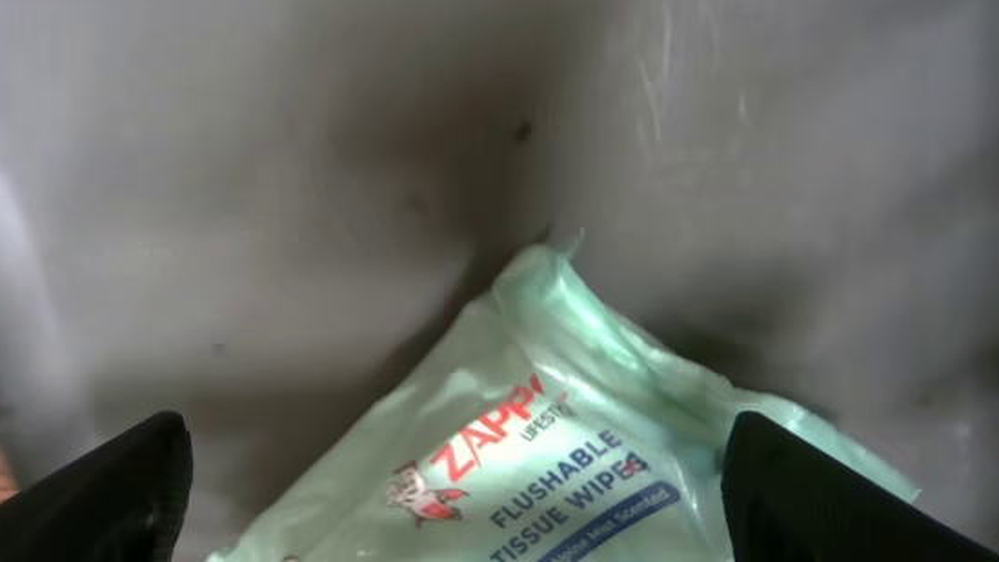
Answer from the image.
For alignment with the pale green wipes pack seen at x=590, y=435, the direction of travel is right.
